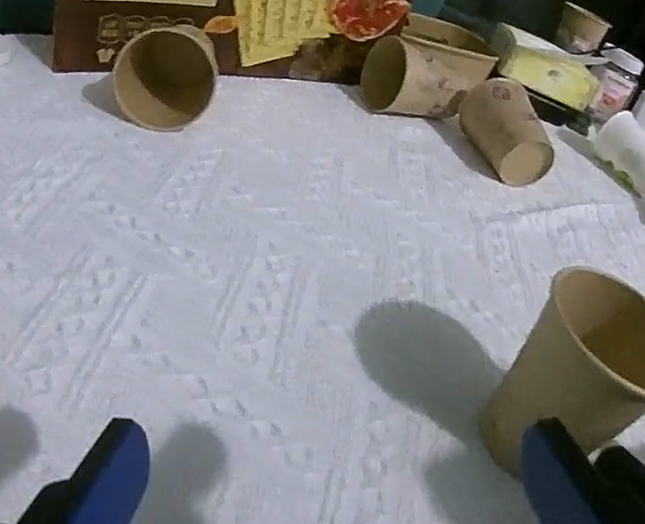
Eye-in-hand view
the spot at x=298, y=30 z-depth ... 47.5 centimetres.
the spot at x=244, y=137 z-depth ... 39.6 centimetres.
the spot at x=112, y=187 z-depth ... 30.8 centimetres.
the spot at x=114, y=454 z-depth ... 9.8 centimetres.
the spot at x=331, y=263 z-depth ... 31.3 centimetres.
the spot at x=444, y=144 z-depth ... 49.2 centimetres.
